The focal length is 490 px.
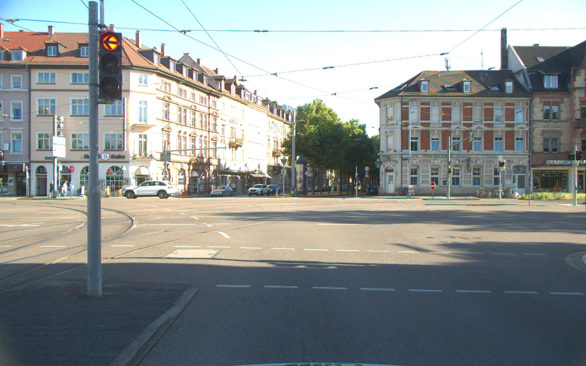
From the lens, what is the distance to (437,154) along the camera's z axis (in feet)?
190

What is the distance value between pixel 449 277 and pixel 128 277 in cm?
502

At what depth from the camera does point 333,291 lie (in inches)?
270

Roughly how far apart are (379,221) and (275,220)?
376 cm

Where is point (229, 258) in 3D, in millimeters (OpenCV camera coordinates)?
(-1279, 1396, 9207)

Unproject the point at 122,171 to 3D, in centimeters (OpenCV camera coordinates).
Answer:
(-2219, -98, 6224)

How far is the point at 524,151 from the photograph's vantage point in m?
58.0

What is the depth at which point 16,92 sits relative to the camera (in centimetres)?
5688

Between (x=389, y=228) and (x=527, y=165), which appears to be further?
(x=527, y=165)

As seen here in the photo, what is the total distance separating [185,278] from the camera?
24.3 feet

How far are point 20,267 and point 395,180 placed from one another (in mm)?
52699

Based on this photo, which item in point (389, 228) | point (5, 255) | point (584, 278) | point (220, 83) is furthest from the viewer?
point (220, 83)

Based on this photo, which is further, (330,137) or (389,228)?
(330,137)

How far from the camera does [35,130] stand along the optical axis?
56.9 metres

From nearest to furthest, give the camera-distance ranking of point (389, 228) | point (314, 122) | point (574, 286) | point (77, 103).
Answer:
point (574, 286), point (389, 228), point (77, 103), point (314, 122)

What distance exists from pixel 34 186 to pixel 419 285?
59.2m

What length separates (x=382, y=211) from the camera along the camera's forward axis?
23.4 meters

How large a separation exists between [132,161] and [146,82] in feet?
33.7

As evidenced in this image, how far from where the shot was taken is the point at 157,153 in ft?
194

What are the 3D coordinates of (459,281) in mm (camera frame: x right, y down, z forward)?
(2509, 1498, 7663)

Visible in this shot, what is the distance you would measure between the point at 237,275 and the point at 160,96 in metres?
55.9

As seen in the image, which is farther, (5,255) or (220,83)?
(220,83)

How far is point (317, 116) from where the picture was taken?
6772 centimetres
